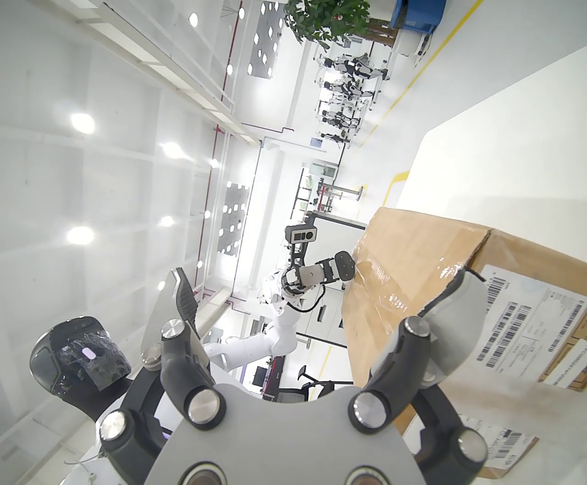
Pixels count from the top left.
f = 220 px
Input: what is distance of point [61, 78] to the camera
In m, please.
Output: Around 2.28 meters.
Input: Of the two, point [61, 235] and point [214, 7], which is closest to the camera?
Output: Point [61, 235].
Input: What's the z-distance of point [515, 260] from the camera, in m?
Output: Around 0.14 meters.
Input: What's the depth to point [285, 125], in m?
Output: Around 5.14 meters.
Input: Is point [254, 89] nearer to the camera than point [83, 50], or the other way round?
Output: Point [83, 50].
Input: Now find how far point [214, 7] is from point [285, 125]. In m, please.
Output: Around 2.45 meters.
